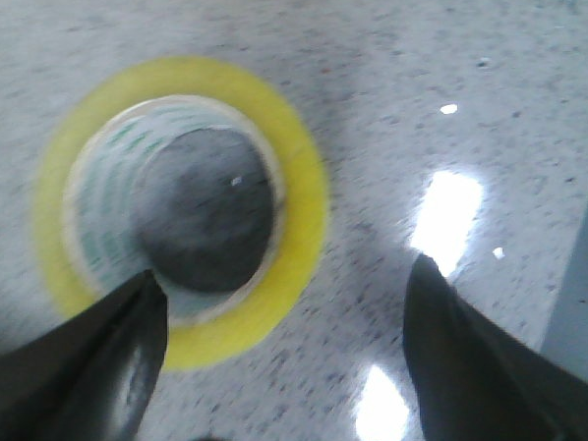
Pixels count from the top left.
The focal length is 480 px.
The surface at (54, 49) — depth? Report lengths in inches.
9.2
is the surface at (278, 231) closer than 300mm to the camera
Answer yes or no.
Yes
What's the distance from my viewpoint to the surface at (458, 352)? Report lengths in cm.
8.9
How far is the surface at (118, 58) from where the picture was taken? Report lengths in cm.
22.9
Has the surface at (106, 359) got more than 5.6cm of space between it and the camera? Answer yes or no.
Yes
